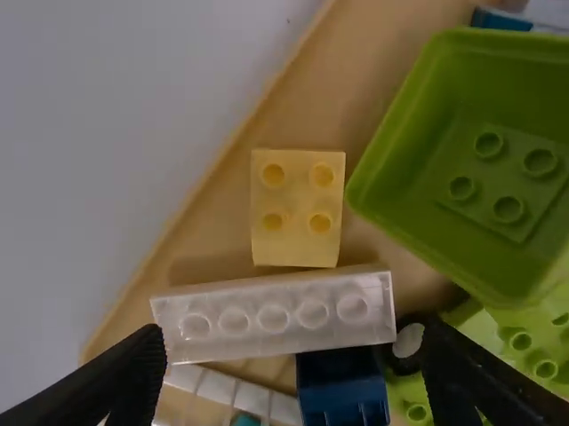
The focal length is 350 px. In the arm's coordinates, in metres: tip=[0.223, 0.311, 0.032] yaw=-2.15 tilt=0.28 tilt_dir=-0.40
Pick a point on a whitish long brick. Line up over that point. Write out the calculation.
Whitish long brick: pixel (274, 318)
Where the gripper would land: (299, 284)
Error right in the image ≈ -0.010 m
Error up in the image ≈ -0.015 m
Image right, in the arm's axes = (cos(yaw), sin(yaw)) = (cos(-2.15), sin(-2.15)) = (-0.547, -0.837)
Image up, in the arm's axes = (-sin(yaw), cos(yaw)) = (0.837, -0.547)
Move = error right · image right + error up · image up = -0.010 · (-0.547, -0.837) + (-0.015) · (0.837, -0.547) = (-0.007, 0.017) m
Goal = tip + move = (0.223, 0.311) + (-0.007, 0.017) = (0.216, 0.328) m
Distance to move = √((-0.007)² + 0.017²) = 0.018 m
Lined up before the move (within 0.02 m)? 0.018 < 0.02, so yes
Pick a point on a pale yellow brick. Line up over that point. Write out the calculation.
Pale yellow brick: pixel (298, 209)
Where the gripper would land: (299, 284)
Error right in the image ≈ 0.000 m
Error up in the image ≈ 0.031 m
Image right, in the arm's axes = (cos(yaw), sin(yaw)) = (cos(-2.15), sin(-2.15)) = (-0.547, -0.837)
Image up, in the arm's axes = (-sin(yaw), cos(yaw)) = (0.837, -0.547)
Move = error right · image right + error up · image up = 0.000 · (-0.547, -0.837) + 0.031 · (0.837, -0.547) = (0.026, -0.017) m
Goal = tip + move = (0.223, 0.311) + (0.026, -0.017) = (0.249, 0.294) m
Distance to move = √(0.026² + (-0.017)²) = 0.031 m
Lined up before the move (within 0.02 m)? 0.031 ≥ 0.02, so no
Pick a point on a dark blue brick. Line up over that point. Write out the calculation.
Dark blue brick: pixel (342, 390)
Where the gripper would land: (299, 284)
Error right in the image ≈ 0.016 m
Error up in the image ≈ -0.036 m
Image right, in the arm's axes = (cos(yaw), sin(yaw)) = (cos(-2.15), sin(-2.15)) = (-0.547, -0.837)
Image up, in the arm's axes = (-sin(yaw), cos(yaw)) = (0.837, -0.547)
Move = error right · image right + error up · image up = 0.016 · (-0.547, -0.837) + (-0.036) · (0.837, -0.547) = (-0.039, 0.006) m
Goal = tip + move = (0.223, 0.311) + (-0.039, 0.006) = (0.184, 0.317) m
Distance to move = √((-0.039)² + 0.006²) = 0.039 m
Lined up before the move (within 0.02 m)? 0.039 ≥ 0.02, so no
